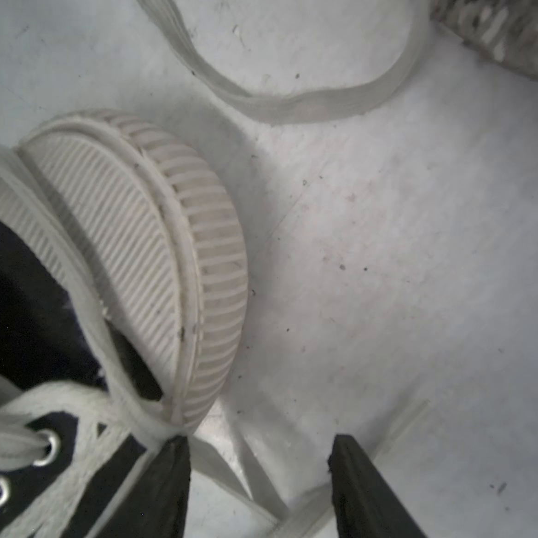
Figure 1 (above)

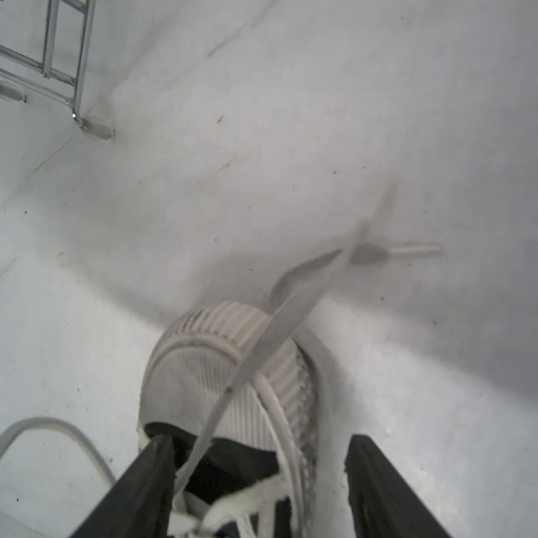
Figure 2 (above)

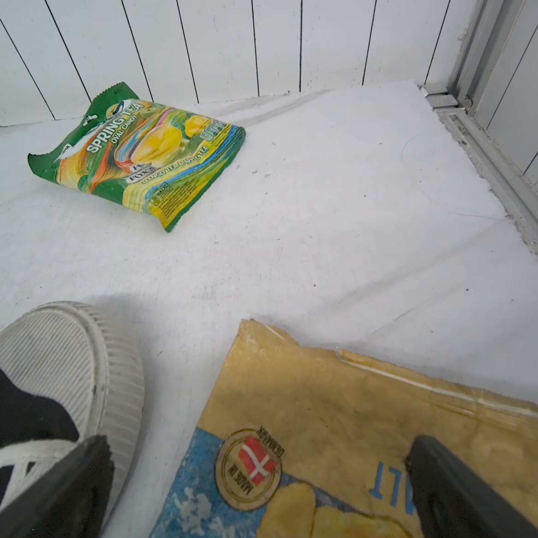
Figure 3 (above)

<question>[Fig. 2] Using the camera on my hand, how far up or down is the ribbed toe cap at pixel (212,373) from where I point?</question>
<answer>Up by 0.003m</answer>
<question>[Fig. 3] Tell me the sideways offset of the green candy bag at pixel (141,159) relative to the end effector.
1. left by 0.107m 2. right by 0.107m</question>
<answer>1. left by 0.107m</answer>
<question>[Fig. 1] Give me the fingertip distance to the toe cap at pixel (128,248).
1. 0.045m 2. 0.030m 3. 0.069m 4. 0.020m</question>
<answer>3. 0.069m</answer>
